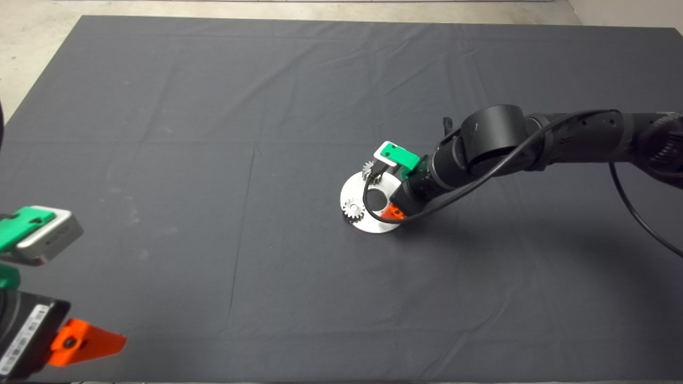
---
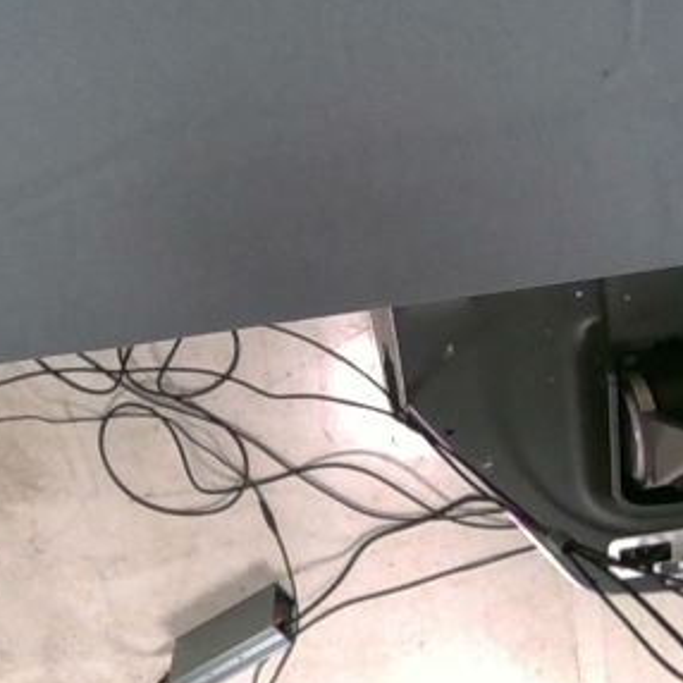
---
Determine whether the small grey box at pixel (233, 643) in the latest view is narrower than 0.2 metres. Yes
